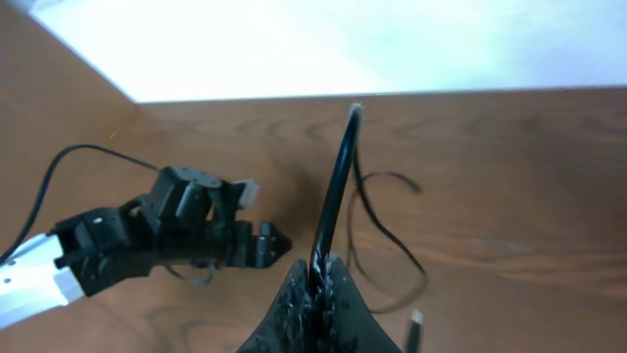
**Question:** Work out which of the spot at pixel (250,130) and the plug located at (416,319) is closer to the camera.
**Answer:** Looks like the plug located at (416,319).

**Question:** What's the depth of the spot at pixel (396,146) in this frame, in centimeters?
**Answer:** Close to 63.0 centimetres.

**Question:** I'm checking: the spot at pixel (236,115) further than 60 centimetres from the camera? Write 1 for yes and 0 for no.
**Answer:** 1

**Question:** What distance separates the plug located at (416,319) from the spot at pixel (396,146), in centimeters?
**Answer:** Approximately 31.5 centimetres.

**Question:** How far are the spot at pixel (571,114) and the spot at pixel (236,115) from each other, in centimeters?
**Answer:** About 73.0 centimetres apart.

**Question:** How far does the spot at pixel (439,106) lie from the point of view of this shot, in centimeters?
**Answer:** It's 63.7 centimetres away.

